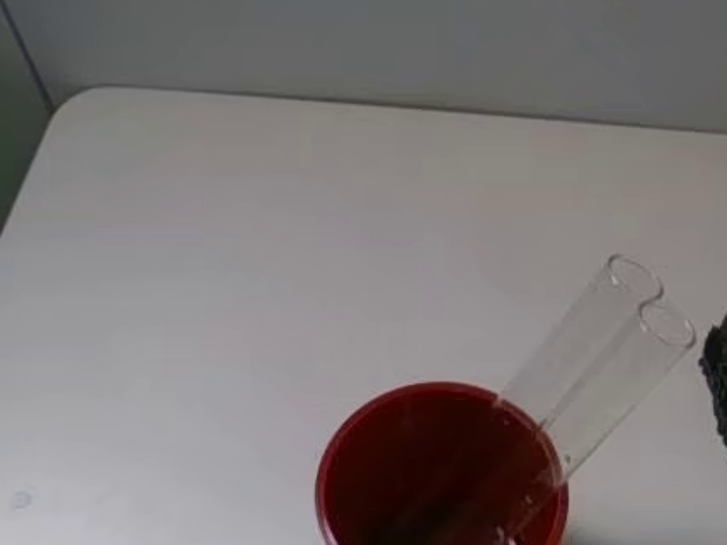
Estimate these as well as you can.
What depth would a depth sensor at the camera report for the spot at (463, 240)? Give it in cm. A rough figure will do. Use a full sentence.
From the viewpoint of this photo, the spot at (463, 240) is 54 cm away.
Work out how far the spot at (278, 542) is from the red cup @ (445, 527). Give it in cm. A rough figure will do. Use a full sentence.
The segment joining the spot at (278, 542) and the red cup @ (445, 527) has a length of 8 cm.
Is the red cup @ (445, 527) farther from the camera than the spot at (516, 79)? True or false?
False.
camera to the spot at (278, 542) distance pls
Give it in cm. A rough figure will do. Use a full sentence.
The camera depth at the spot at (278, 542) is 46 cm.
The spot at (482, 103) or the spot at (601, 286), farther from camera? Use a full sentence.
Of the pair the spot at (482, 103) and the spot at (601, 286), the one farther out is the spot at (482, 103).
does the spot at (470, 164) exceed 20 cm in distance from the camera
True or false?
True.
